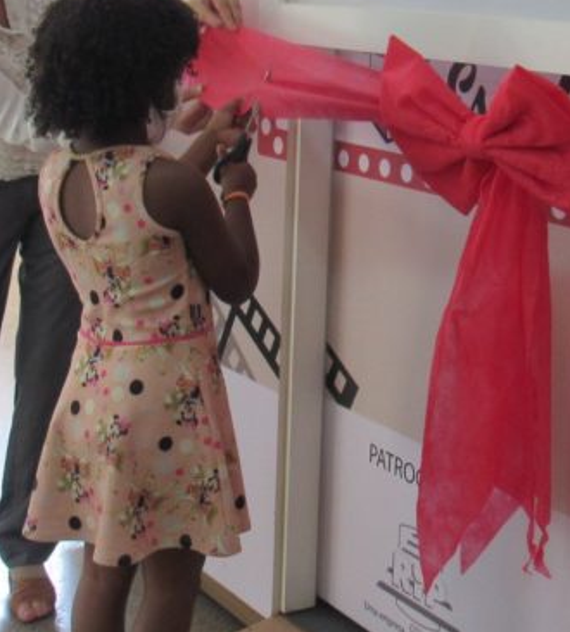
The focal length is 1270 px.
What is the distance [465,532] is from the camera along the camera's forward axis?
167cm

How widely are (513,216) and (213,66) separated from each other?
25.7 inches

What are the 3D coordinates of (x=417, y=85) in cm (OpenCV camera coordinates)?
(17, -30, 165)

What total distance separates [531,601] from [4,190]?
1149 millimetres

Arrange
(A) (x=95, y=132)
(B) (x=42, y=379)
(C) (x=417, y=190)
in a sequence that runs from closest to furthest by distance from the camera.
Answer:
(A) (x=95, y=132) → (C) (x=417, y=190) → (B) (x=42, y=379)

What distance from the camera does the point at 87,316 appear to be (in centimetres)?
169

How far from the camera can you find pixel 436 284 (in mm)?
1916

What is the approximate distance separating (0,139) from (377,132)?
27.2 inches

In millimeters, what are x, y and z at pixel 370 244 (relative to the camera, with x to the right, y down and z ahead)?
(136, -116, 2042)

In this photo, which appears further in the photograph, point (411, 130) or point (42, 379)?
point (42, 379)

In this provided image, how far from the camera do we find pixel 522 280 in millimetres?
1604

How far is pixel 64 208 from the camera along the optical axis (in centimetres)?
162

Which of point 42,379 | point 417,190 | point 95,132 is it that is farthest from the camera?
point 42,379

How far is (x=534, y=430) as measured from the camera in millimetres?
1624

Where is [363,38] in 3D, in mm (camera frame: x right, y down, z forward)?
(115, -404, 1828)

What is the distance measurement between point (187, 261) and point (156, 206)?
0.10 m

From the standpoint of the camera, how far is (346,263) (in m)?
2.10

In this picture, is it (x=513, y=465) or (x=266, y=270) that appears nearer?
(x=513, y=465)

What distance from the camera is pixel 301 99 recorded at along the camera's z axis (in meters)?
1.89

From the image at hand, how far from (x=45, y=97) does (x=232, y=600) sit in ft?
3.97

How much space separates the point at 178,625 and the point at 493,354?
565 millimetres

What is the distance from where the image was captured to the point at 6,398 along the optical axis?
12.1 feet

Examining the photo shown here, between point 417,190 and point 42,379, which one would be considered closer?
point 417,190
